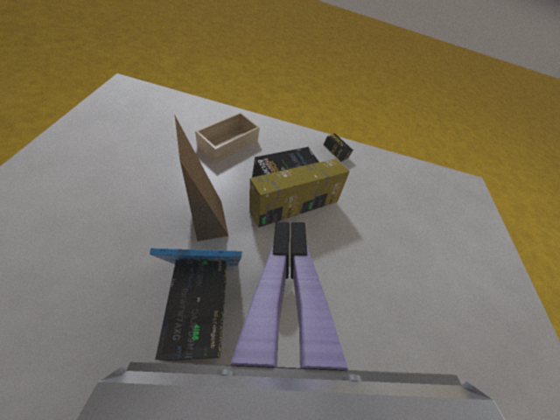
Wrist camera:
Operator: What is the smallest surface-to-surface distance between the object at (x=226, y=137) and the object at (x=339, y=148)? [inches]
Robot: about 5.9 inches
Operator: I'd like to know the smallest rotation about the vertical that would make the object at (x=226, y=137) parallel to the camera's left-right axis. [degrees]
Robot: about 47 deg
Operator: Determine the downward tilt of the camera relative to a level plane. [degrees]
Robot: about 54 deg
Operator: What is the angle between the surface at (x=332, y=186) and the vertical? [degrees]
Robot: about 11 deg
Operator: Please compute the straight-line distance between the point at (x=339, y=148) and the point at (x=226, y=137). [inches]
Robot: about 9.4 inches
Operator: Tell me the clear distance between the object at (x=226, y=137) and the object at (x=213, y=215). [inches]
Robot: about 3.5 inches
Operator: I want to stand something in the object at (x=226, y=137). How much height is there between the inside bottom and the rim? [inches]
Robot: about 1.3 inches
